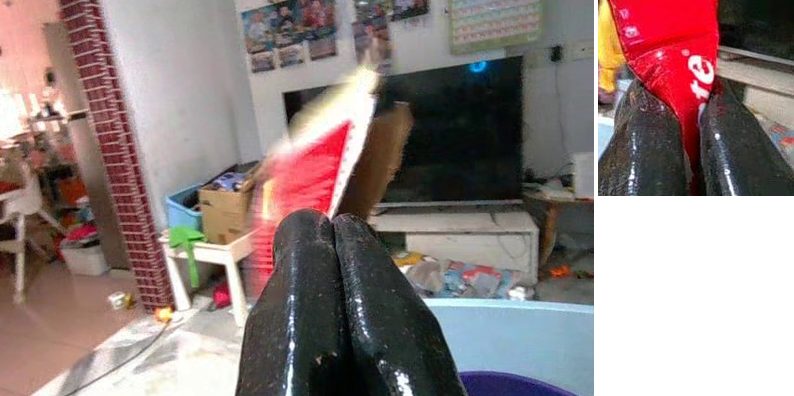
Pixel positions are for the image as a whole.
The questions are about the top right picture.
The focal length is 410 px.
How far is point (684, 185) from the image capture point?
64 millimetres

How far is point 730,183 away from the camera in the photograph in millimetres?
63

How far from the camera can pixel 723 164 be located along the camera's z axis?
66mm

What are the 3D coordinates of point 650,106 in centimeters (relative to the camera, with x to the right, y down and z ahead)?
(-0.8, 0.2, 7.4)

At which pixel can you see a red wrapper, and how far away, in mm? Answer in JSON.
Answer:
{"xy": [667, 18], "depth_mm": 92}

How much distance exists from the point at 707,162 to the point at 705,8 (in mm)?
42

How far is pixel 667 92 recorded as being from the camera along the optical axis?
0.271ft

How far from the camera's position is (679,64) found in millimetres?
87

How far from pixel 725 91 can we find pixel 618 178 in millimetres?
33

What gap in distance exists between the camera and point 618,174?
6.1 centimetres

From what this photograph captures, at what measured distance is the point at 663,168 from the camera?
63 mm

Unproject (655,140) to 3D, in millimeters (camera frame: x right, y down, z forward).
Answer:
(-7, 7, 66)

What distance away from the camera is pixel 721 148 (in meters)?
0.067

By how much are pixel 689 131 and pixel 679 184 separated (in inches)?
0.66
